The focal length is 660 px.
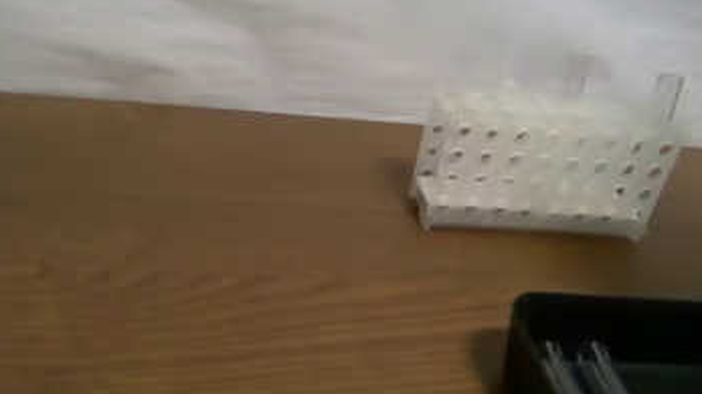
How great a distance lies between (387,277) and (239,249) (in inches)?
3.90

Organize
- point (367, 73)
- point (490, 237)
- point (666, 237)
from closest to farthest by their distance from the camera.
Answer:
point (490, 237) → point (666, 237) → point (367, 73)

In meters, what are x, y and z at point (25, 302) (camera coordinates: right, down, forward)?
(-0.183, 0.059, 0.351)

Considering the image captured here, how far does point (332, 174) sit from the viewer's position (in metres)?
0.543

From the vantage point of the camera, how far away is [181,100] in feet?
2.028

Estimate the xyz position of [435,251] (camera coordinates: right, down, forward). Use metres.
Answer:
(0.059, 0.039, 0.470)

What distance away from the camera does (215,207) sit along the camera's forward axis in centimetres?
47.2

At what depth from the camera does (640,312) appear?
374mm

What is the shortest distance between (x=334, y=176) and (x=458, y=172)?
0.351ft

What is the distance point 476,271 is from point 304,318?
13.5 cm

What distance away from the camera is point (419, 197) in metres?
0.508

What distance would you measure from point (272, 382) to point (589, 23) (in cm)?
48.3

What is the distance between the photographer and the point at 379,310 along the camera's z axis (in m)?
0.400

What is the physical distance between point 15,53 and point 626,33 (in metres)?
0.575

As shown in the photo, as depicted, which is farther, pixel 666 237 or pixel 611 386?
pixel 666 237

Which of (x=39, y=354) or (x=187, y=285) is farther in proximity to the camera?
(x=187, y=285)

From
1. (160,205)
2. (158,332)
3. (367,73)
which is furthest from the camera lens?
(367,73)

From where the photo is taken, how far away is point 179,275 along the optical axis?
1.300ft

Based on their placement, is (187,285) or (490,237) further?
(490,237)

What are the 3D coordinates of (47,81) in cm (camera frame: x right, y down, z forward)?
(-28.4, -10.8, 58.9)

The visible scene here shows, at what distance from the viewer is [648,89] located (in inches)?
27.12

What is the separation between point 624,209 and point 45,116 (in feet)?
1.584

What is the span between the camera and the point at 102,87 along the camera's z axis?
600mm
